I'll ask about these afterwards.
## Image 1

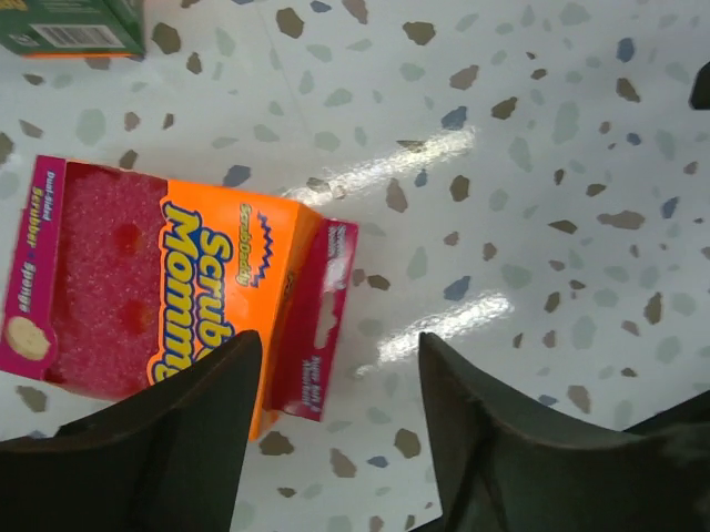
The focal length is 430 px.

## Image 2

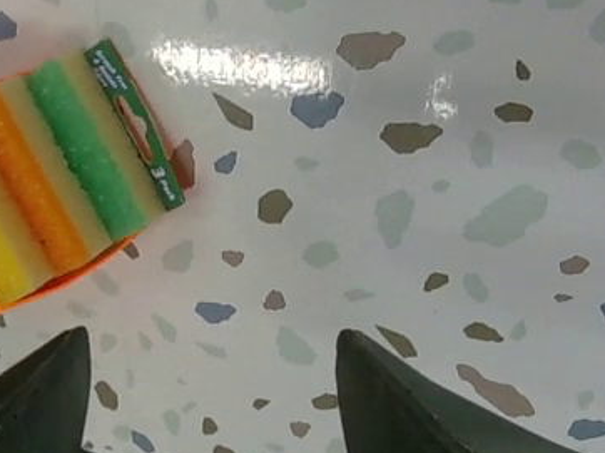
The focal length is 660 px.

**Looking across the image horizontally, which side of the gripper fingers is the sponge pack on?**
left

